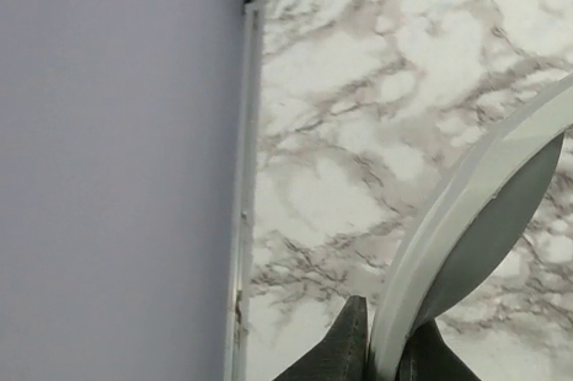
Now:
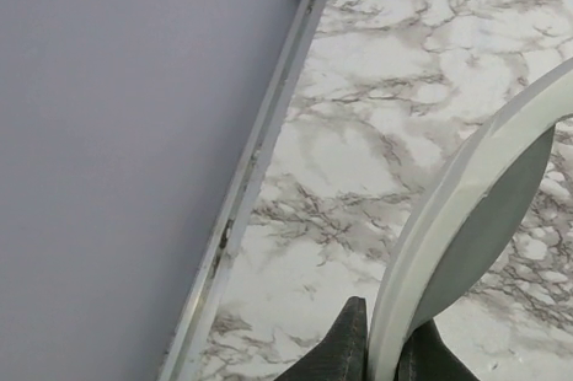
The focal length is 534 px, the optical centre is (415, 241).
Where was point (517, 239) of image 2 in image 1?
[534, 240]
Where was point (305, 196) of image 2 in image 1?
[295, 250]
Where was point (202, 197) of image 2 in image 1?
[203, 278]
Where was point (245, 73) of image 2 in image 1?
[206, 130]
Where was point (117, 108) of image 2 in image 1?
[54, 247]
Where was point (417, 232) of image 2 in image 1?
moved
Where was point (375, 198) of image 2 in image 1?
[365, 233]
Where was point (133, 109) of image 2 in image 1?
[76, 237]
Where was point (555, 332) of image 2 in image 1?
out of view
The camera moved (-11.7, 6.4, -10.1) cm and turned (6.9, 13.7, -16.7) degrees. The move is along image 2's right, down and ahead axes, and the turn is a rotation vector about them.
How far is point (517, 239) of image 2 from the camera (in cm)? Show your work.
In image 1: (534, 240)
Lens distortion: small
Corrected for the turn = (534, 240) rotated by (-6.9, -13.7, 16.7) degrees = (393, 319)
Shift in x = 393 - 517 = -124 px
Pixels from centre = 393 - 415 = -22 px
Depth = (focal length × move right - pixels from centre × move ahead) / shift = (534 × (-11.7) - (-22) × (-10.1)) / (-124) = (-6247.8 - 222.2) / (-124) = -6470 / (-124) = 52.2 cm
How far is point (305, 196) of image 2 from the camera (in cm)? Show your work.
In image 1: (295, 250)
Lens distortion: small
Corrected for the turn = (295, 250) rotated by (-6.9, -13.7, 16.7) degrees = (144, 260)
Shift in x = 144 - 305 = -161 px
Pixels from centre = 144 - 415 = -271 px
Depth = (focal length × move right - pixels from centre × move ahead) / shift = (534 × (-11.7) - (-271) × (-10.1)) / (-161) = (-6247.8 - 2737.1) / (-161) = -8984.9 / (-161) = 55.8 cm
